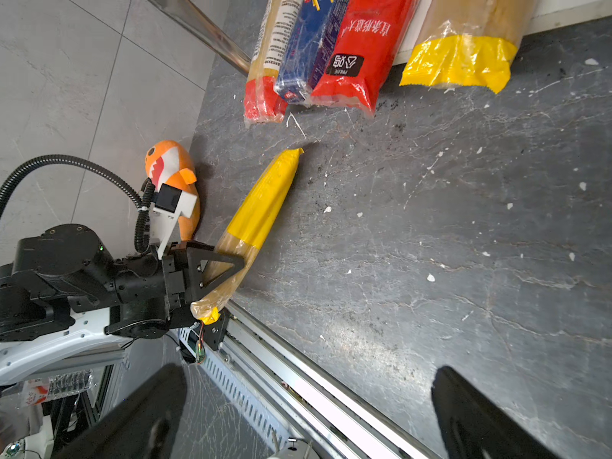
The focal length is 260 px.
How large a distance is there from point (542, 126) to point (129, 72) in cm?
79.3

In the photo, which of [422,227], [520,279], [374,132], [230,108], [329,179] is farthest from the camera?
[230,108]

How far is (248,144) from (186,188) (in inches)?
6.54

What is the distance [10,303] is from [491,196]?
50.5cm

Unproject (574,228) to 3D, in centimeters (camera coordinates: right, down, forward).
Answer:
(22.6, -0.1, 21.4)

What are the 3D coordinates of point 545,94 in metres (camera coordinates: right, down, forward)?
(0.225, -0.119, 0.239)

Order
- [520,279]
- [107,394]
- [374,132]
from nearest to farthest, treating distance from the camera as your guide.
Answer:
1. [520,279]
2. [374,132]
3. [107,394]

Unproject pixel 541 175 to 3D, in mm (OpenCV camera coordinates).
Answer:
(215, -46, 232)

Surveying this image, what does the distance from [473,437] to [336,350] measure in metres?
0.274

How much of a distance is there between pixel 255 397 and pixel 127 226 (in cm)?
55.3

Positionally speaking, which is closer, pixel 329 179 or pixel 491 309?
pixel 491 309

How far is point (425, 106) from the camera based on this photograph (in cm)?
30.7

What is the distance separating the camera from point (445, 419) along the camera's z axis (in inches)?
3.33

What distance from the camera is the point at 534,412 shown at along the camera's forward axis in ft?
0.694

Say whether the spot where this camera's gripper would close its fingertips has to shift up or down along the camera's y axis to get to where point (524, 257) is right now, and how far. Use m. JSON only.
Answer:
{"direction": "up", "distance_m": 0.027}

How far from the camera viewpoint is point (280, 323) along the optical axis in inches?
15.47

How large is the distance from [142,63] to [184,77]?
102 millimetres

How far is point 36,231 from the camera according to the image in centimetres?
56.5

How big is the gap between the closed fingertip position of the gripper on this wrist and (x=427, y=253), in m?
0.231

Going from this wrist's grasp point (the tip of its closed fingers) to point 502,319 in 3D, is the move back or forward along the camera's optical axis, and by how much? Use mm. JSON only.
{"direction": "forward", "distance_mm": 139}

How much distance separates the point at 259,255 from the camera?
0.446 m

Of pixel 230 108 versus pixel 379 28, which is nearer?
pixel 379 28

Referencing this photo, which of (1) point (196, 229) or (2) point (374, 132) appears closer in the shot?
(2) point (374, 132)

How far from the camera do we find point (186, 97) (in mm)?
721

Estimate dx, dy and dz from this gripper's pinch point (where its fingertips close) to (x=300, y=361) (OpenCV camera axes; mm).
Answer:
(-9, 123, 267)

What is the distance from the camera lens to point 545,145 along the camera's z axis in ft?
0.765

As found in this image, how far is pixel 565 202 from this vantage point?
0.219 m
